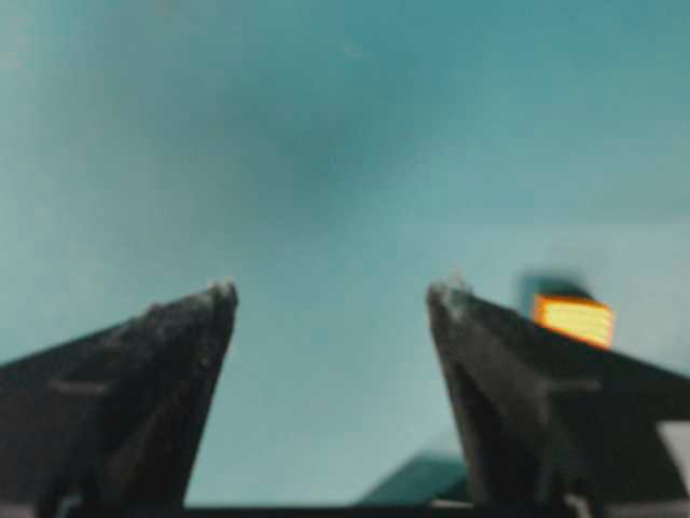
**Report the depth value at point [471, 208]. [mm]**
301 millimetres

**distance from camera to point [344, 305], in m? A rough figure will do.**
0.31 metres

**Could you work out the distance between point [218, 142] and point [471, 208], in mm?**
116 millimetres

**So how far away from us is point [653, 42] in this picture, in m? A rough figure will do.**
0.29 metres

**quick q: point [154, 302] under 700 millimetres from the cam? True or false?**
true

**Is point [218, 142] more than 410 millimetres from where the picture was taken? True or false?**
false

